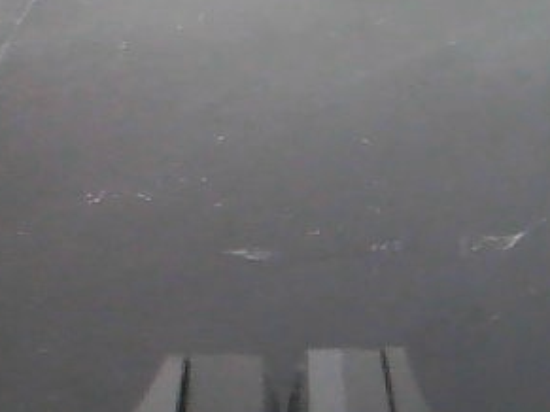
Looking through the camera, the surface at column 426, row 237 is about 0.33 m away.
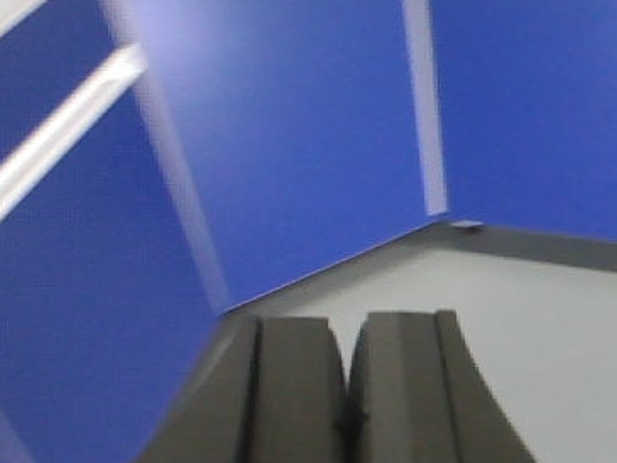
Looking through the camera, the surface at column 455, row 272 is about 1.38 m away.
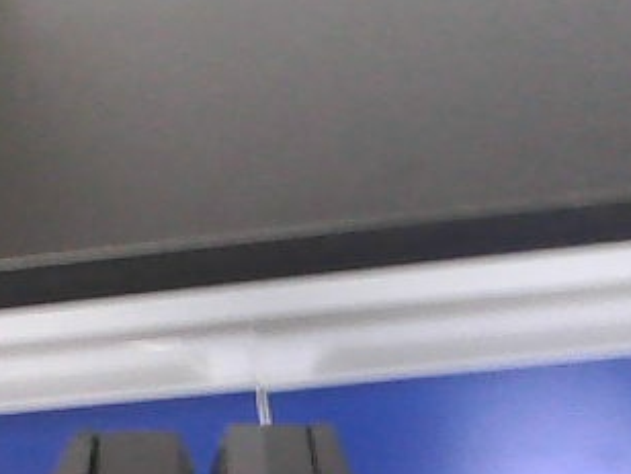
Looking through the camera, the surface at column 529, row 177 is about 0.40 m away.
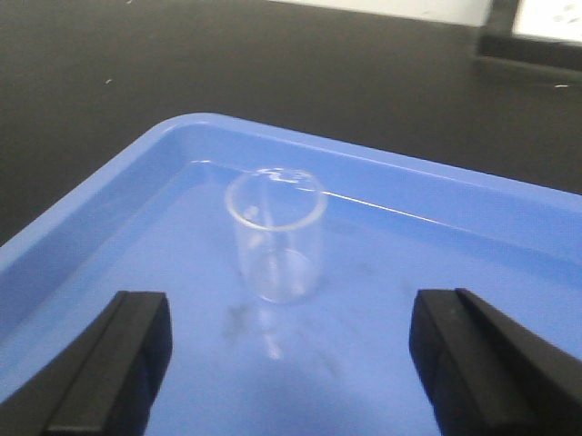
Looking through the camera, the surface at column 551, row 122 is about 0.39 m away.
